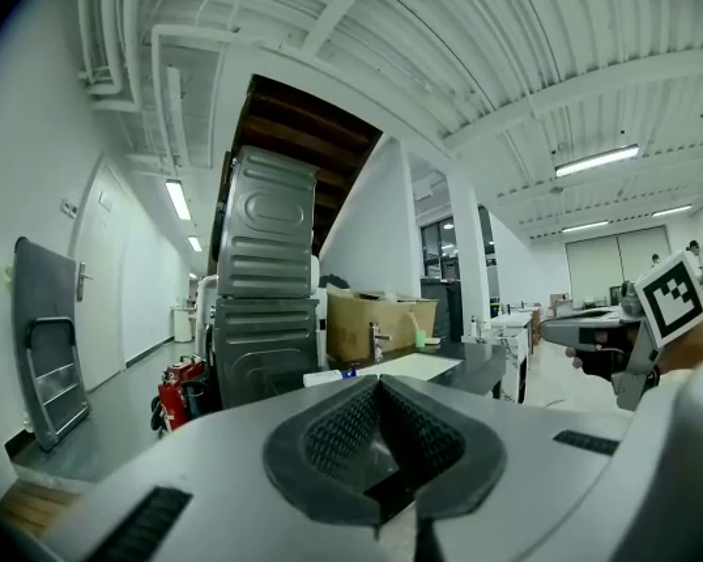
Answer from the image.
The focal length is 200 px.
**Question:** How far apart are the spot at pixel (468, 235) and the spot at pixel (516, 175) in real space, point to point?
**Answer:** Roughly 1.67 m

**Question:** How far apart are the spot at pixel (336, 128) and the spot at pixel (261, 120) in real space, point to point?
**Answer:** Roughly 0.67 m

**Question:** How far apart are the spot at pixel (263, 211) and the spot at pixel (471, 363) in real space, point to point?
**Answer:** Roughly 1.23 m

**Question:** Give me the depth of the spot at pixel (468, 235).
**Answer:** Roughly 1.88 m

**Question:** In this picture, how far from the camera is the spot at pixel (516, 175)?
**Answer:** Roughly 2.16 m

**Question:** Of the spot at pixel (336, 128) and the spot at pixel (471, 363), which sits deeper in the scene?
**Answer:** The spot at pixel (336, 128)

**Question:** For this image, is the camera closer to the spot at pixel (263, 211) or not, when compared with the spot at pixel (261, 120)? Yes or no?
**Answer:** Yes

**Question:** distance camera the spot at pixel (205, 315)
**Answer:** Roughly 1.44 m

